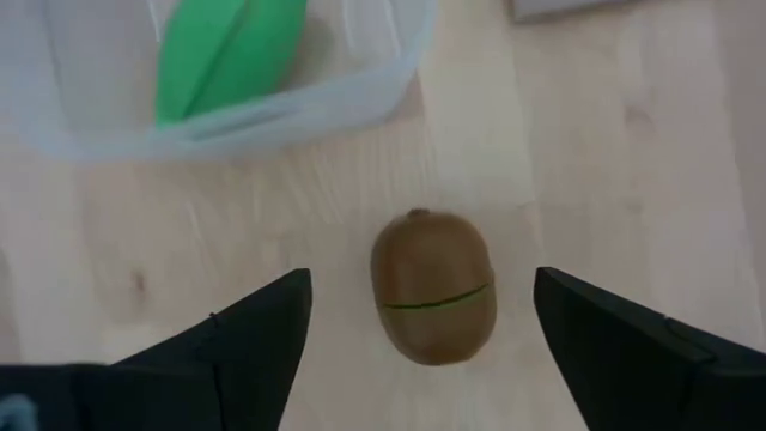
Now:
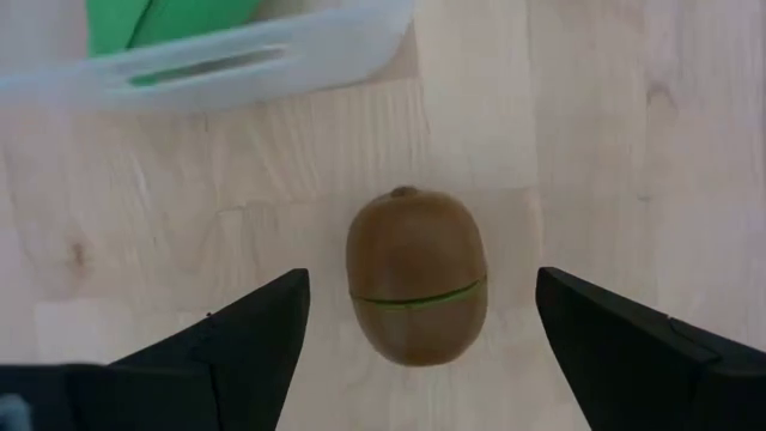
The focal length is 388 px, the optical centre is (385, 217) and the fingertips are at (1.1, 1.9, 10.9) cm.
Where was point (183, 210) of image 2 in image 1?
[229, 240]
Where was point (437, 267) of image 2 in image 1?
[449, 274]
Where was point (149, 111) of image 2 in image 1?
[200, 161]
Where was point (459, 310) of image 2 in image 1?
[470, 311]
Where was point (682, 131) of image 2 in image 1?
[661, 147]
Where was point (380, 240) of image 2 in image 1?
[398, 254]
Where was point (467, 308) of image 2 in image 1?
[478, 310]
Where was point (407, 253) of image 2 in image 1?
[423, 263]
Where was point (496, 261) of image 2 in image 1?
[502, 268]
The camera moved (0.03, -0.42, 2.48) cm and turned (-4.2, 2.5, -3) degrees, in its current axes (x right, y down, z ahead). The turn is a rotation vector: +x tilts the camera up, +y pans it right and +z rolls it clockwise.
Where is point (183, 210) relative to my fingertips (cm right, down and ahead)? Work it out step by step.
Match in image 1: (229, 240)
Lens distortion: small
With the camera's turn undone = (229, 240) rotated by (4.2, -2.5, 3) degrees = (209, 203)
Disparity in x = 209 − 183 = 26 px
Pixels from centre = 209 − 385 = -176 px
Depth = (focal length × move right − pixels from centre × move ahead) / disparity = (388 × 0.03 − (-176) × 2.48) / 26 = (11.64 − (-436.48)) / 26 = 448.12 / 26 = 17.2 cm
Right of the camera = (x − centre x) × depth / focal length = (183 − 385) × 17.2 / 388 = -9.0 cm
Down from the camera = (y − centre y) × depth / focal length = (210 − 217) × 17.2 / 388 = -0.3 cm
From the fingertips = (right, down, depth) − fingertips = (-9.0, -0.3, 17.2) − (1.1, 1.9, 10.9) = (-10.1, -2.2, 6.3) cm
Between the fingers? no
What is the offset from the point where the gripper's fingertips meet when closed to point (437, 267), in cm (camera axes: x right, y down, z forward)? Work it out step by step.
Match in image 1: (449, 274)
Lens distortion: small
With the camera's turn undone = (449, 274) rotated by (4.2, -2.5, 3) degrees = (429, 248)
Disparity in y = 248 − 267 = -19 px
Pixels from centre = 248 − 217 = 31 px
Depth = (focal length × move down − pixels from centre × move ahead) / disparity = (388 × (-0.42) − 31 × 2.48) / (-19) = (-162.96 − 76.88) / (-19) = -239.84 / (-19) = 12.6 cm
Right of the camera = (x − centre x) × depth / focal length = (437 − 385) × 12.6 / 388 = 1.7 cm
Down from the camera = (y − centre y) × depth / focal length = (267 − 217) × 12.6 / 388 = 1.6 cm
From the fingertips = (right, down, depth) − fingertips = (1.7, 1.6, 12.6) − (1.1, 1.9, 10.9) = (0.6, -0.3, 1.7) cm
Between the fingers? no
